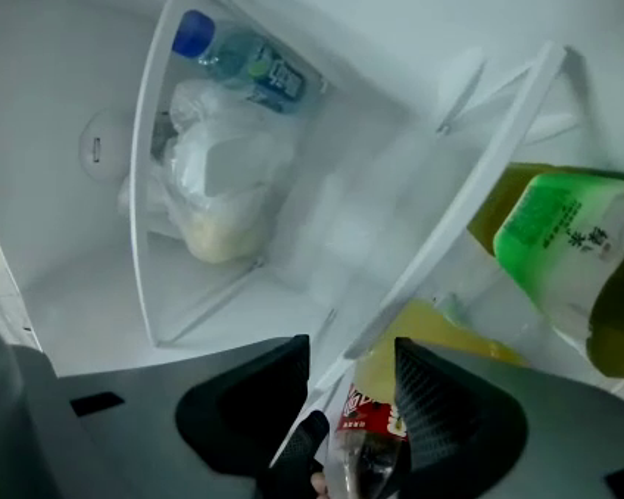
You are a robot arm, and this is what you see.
true distance the surface at <367, 286> to the surface at <317, 259> (centimeters)	11
the surface at <328, 253> z-depth (centimeters)	42
the surface at <298, 230> depth (from camera) (centimeters)	42
the surface at <298, 230> ↔ the surface at <337, 164> distance (centimeters)	15
the surface at <337, 164> observed depth (centimeters)	33
the surface at <367, 286> z distance from camera (centimeters)	42
depth at the surface at <334, 206> (centimeters)	37
measured depth of the surface at <317, 139> (centimeters)	32
